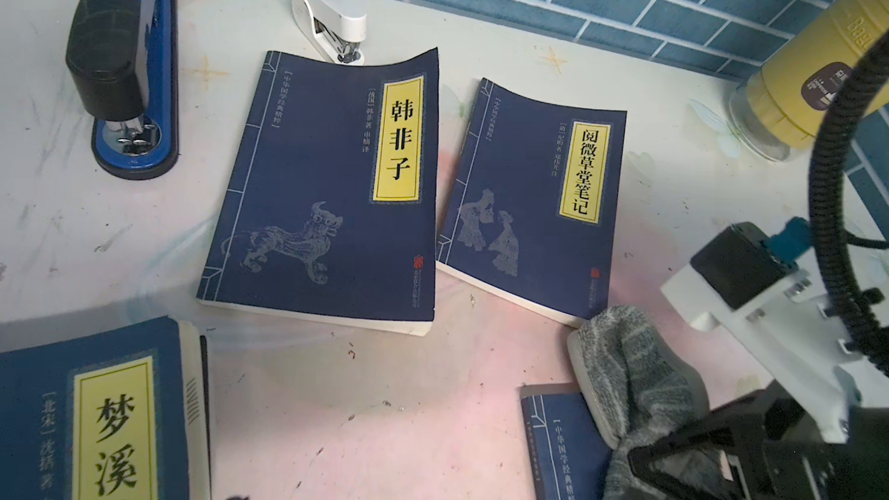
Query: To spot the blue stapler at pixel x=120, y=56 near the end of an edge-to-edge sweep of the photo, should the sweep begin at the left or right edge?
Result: right
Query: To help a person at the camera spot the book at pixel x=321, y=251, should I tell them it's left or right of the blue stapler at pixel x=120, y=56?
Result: right
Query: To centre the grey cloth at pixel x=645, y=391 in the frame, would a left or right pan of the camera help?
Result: right
